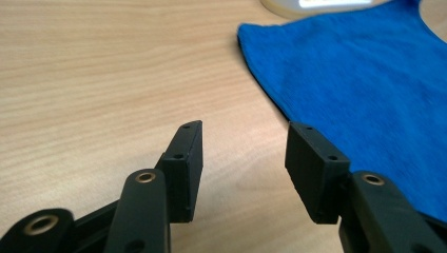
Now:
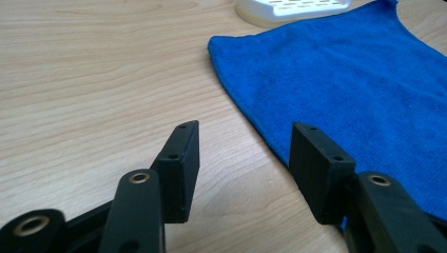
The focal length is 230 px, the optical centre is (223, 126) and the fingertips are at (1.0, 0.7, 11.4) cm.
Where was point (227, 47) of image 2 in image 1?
[254, 35]
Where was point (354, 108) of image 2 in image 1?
[376, 100]
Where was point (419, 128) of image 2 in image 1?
[438, 123]
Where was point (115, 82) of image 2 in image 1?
[149, 62]
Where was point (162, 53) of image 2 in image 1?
[192, 37]
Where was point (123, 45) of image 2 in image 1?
[155, 28]
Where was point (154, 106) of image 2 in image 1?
[187, 86]
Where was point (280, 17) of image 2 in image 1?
[305, 9]
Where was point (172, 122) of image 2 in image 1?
[205, 102]
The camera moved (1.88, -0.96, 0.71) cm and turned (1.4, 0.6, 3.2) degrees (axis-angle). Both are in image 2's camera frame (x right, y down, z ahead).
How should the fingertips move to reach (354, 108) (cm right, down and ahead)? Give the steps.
In image 1: (376, 100)
Lens distortion: small
With the camera's turn undone = (376, 100) rotated by (-1.4, -0.6, -3.2) degrees = (371, 97)
Disparity in x = 371 - 354 = 17 px
Pixels from centre = 371 - 223 = 148 px
Depth = (focal length · move right - pixels from centre · move ahead) / disparity = (230 · 1.88 - 148 · 0.71) / 17 = (432.4 - 105.08) / 17 = 327.32 / 17 = 19.3 cm
Right of the camera = (x - centre x) · depth / focal length = (354 - 223) · 19.3 / 230 = 11.0 cm
Down from the camera = (y - centre y) · depth / focal length = (108 - 126) · 19.3 / 230 = -1.5 cm
Offset = (right, down, depth) - fingertips = (11.0, -1.5, 19.3) - (1.0, 0.7, 11.4) = (10.0, -2.2, 7.9) cm
Would closing now pinch that exact spot? no
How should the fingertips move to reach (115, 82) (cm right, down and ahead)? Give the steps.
In image 1: (149, 62)
Lens distortion: small
With the camera's turn undone = (149, 62) rotated by (-1.4, -0.6, -3.2) degrees = (144, 72)
Disparity in x = 144 - 115 = 29 px
Pixels from centre = 144 - 223 = -79 px
Depth = (focal length · move right - pixels from centre · move ahead) / disparity = (230 · 1.88 - (-79) · 0.71) / 29 = (432.4 - (-56.09)) / 29 = 488.49 / 29 = 16.8 cm
Right of the camera = (x - centre x) · depth / focal length = (115 - 223) · 16.8 / 230 = -7.9 cm
Down from the camera = (y - centre y) · depth / focal length = (82 - 126) · 16.8 / 230 = -3.2 cm
Offset = (right, down, depth) - fingertips = (-7.9, -3.2, 16.8) - (1.0, 0.7, 11.4) = (-8.9, -3.9, 5.4) cm
Would closing now pinch that exact spot? no
